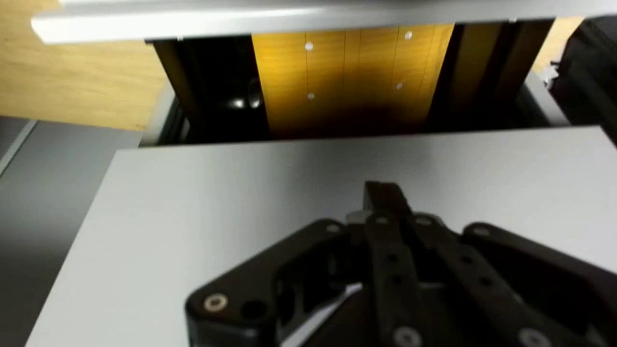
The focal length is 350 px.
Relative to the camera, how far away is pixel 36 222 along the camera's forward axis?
0.922 m

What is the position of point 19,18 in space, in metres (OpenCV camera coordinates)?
(-0.453, -0.244, 0.551)

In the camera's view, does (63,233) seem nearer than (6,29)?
No

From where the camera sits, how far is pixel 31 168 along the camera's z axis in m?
1.001

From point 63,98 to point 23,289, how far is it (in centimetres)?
48.3

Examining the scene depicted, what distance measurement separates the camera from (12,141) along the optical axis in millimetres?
1014

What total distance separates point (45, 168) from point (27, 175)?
0.044 meters

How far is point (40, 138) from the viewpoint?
41.23 inches

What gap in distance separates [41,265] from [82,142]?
378 millimetres

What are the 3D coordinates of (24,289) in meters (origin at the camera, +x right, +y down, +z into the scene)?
(-0.664, 0.267, 0.822)

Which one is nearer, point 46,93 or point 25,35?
point 25,35

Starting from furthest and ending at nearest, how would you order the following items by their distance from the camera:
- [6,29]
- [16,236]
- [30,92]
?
1. [16,236]
2. [30,92]
3. [6,29]

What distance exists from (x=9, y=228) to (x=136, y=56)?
2.133 ft

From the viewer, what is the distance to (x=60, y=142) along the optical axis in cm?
105.3

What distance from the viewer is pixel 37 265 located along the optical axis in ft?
2.804

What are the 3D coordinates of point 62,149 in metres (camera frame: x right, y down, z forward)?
(-0.730, -0.073, 1.043)

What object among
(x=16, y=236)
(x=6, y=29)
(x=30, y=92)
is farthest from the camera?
(x=16, y=236)

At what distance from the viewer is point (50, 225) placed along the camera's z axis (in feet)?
3.030

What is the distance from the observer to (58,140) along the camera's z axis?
3.455 ft

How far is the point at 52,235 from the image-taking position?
904 mm

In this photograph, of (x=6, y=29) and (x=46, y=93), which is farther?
(x=46, y=93)

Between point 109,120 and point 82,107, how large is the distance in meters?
0.051

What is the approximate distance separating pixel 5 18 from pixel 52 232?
22.27 inches
